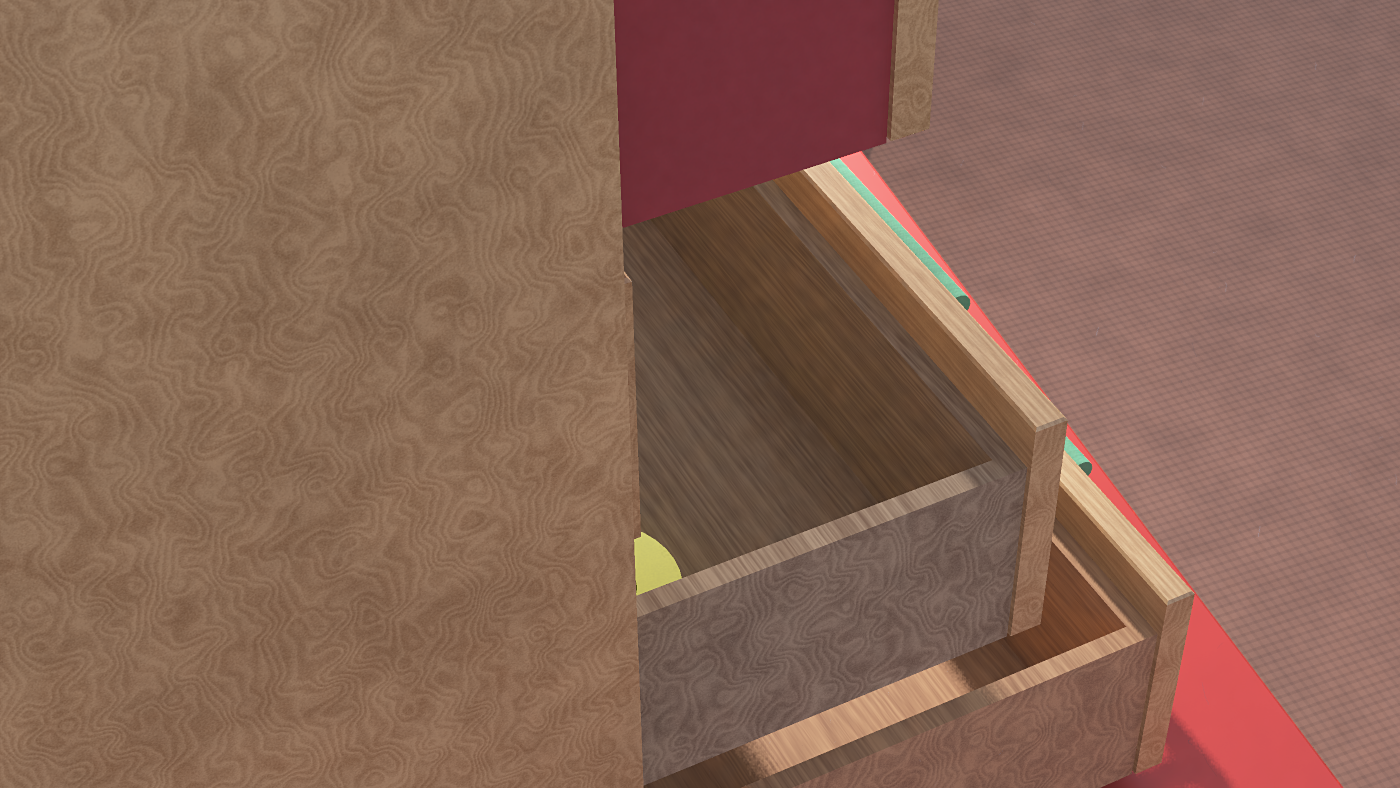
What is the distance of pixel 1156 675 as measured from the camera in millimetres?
855

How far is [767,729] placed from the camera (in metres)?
0.76

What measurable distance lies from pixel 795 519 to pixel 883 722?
0.12 meters

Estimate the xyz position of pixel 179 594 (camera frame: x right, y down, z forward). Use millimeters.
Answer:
(-127, 49, 572)

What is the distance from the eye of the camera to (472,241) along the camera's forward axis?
0.55m

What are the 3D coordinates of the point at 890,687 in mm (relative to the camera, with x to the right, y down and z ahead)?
(75, 115, 924)

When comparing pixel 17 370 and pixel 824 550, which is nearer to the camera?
pixel 17 370

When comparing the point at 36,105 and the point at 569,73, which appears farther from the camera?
the point at 569,73

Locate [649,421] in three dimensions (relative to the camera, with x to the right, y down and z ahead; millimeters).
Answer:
(-19, 10, 872)

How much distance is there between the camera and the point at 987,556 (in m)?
0.76

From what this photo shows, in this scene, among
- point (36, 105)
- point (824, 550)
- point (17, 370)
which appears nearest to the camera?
point (36, 105)

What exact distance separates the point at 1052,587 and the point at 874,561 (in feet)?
0.57

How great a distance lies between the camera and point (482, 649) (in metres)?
0.64

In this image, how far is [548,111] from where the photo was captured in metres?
0.53

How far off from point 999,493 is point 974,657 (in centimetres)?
20.5

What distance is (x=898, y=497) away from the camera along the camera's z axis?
2.404 ft

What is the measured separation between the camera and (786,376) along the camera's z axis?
2.888ft

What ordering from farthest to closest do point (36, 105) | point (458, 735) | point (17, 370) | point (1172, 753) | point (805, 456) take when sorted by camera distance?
point (1172, 753), point (805, 456), point (458, 735), point (17, 370), point (36, 105)

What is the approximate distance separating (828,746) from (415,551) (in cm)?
33.9

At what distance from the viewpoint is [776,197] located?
2.774ft

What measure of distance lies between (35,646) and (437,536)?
0.338 feet

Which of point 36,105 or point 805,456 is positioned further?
point 805,456

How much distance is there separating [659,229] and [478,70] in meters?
0.44
